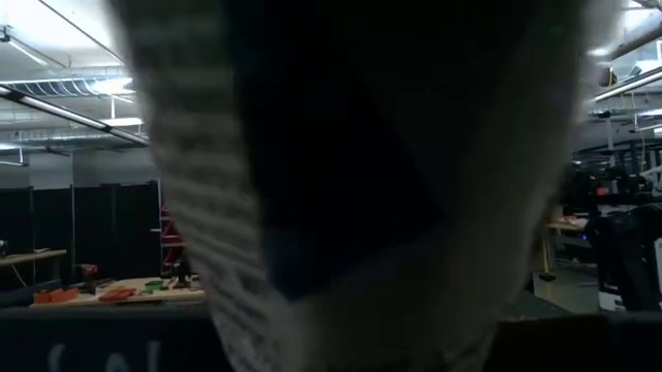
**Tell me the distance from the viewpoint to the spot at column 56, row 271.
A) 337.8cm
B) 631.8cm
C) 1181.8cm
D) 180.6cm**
A)

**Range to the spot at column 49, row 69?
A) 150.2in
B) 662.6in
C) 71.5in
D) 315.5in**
A)

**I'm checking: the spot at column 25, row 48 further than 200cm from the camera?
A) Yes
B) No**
A)

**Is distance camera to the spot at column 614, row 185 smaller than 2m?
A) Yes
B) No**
B)

